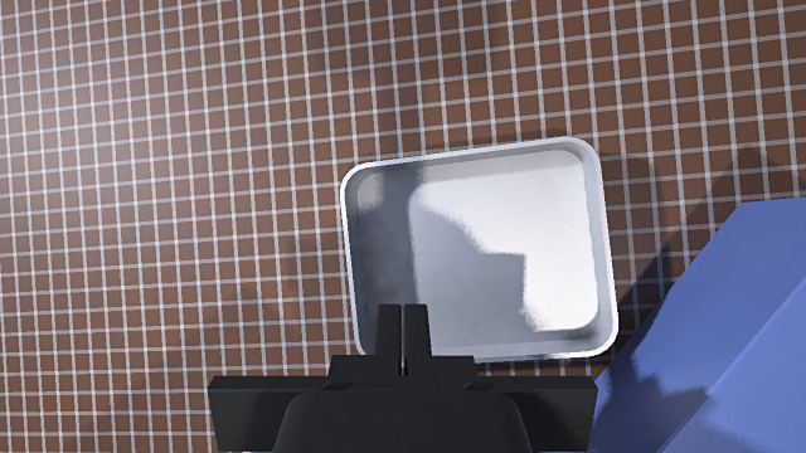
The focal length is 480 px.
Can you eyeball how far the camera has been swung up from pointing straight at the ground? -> 10 deg
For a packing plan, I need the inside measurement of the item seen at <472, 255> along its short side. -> 8.3 centimetres
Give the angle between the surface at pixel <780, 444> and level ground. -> 0 deg
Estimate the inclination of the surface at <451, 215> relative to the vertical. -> 90 deg
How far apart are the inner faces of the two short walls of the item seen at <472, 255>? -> 10.3 centimetres
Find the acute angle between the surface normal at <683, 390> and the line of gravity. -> 90 deg
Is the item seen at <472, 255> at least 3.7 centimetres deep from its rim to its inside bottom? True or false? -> false
